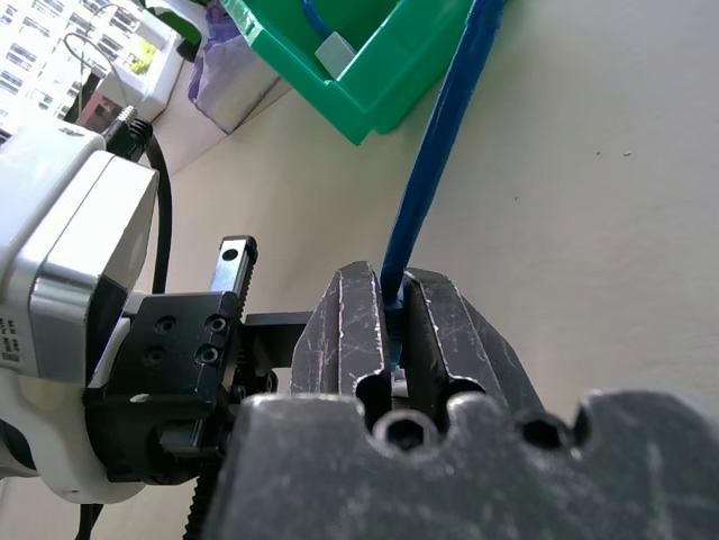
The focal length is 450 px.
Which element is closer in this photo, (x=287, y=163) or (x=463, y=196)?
(x=463, y=196)

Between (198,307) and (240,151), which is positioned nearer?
(198,307)

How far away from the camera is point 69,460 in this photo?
0.116 m

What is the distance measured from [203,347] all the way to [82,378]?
0.033m

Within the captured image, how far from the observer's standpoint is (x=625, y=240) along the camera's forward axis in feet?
0.433

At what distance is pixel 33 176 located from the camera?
0.282 feet

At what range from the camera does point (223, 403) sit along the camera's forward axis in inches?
4.95

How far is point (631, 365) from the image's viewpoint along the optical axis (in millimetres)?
117

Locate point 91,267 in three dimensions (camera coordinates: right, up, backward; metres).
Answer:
(-0.049, 0.001, -0.083)

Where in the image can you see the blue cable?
(439, 136)

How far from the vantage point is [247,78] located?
0.377m

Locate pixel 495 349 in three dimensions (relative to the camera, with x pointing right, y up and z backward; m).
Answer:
(0.023, -0.013, -0.070)

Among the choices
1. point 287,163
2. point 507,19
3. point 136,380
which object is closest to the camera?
point 136,380

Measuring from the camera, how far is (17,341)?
88 millimetres

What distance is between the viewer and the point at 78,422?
11.8 cm

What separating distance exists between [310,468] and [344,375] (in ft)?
0.070

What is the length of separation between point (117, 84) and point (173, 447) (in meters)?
0.655

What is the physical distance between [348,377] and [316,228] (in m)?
0.195
